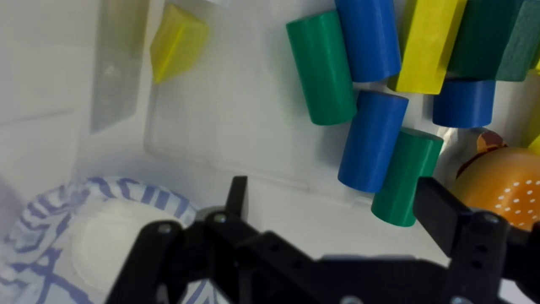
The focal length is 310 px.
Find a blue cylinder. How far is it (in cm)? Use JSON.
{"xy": [377, 120], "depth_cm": 18.8}
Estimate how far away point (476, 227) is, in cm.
10.8
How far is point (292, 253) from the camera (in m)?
0.09
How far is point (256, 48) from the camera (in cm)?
19.3
